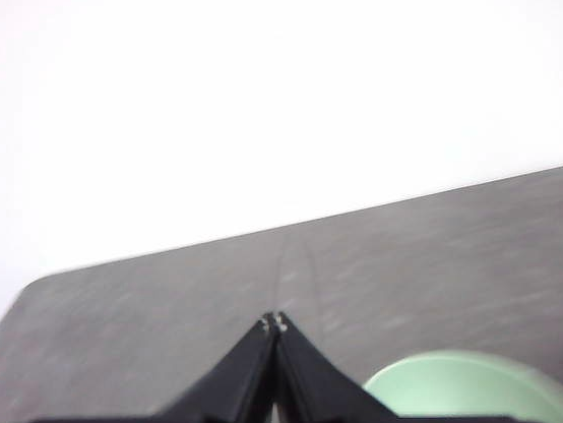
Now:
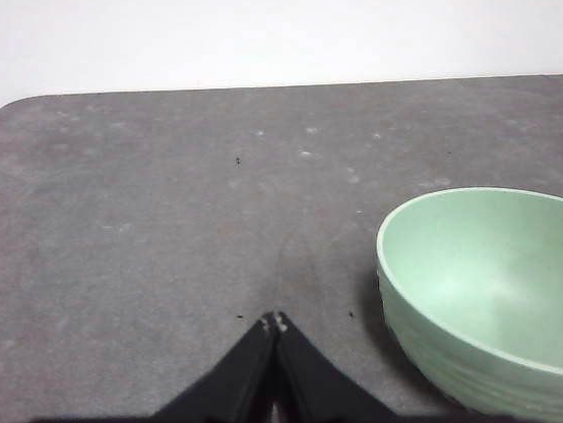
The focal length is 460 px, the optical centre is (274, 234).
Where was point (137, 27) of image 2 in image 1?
[132, 206]
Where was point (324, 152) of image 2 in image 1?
[304, 299]
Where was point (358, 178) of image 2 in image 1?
[335, 325]
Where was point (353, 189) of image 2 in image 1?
[332, 338]
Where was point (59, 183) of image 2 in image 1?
[85, 371]
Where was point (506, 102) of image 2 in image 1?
[451, 220]
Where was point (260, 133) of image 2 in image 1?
[248, 286]
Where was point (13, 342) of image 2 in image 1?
out of view
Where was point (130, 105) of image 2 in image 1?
[133, 270]
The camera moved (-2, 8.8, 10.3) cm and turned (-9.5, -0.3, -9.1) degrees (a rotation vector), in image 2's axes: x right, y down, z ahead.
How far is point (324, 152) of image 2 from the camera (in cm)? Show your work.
In image 1: (304, 299)
Lens distortion: small
With the camera's turn undone = (304, 299) rotated by (9.5, 0.3, 9.1) degrees = (302, 227)
Shift in y = 227 - 152 = 75 px
Pixels from centre = 227 - 234 = -7 px
Depth = (focal length * move down - pixels from centre * move ahead) / shift = (460 * 8.8 - (-7) * 10.3) / 75 = (4048 - (-72.1)) / 75 = 4120.1 / 75 = 54.9 cm
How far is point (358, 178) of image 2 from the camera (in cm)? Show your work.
In image 1: (335, 325)
Lens distortion: small
With the camera's turn undone = (335, 325) rotated by (9.5, 0.3, 9.1) degrees = (327, 256)
Shift in y = 256 - 178 = 78 px
Pixels from centre = 256 - 234 = 22 px
Depth = (focal length * move down - pixels from centre * move ahead) / shift = (460 * 8.8 - 22 * 10.3) / 78 = (4048 - 226.6) / 78 = 3821.4 / 78 = 49.0 cm
